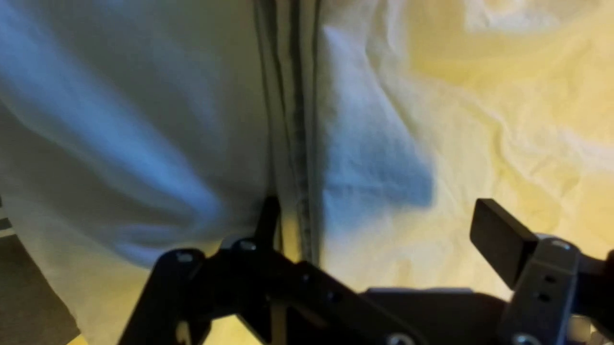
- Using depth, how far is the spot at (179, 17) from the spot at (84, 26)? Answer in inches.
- about 1.1 inches
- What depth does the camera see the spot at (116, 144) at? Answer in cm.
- about 11.8 centimeters
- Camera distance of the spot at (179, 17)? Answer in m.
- about 0.116 meters
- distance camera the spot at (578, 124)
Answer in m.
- about 0.224 meters
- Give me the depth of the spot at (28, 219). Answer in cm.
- about 12.8 centimeters
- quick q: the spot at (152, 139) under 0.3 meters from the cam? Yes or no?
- yes
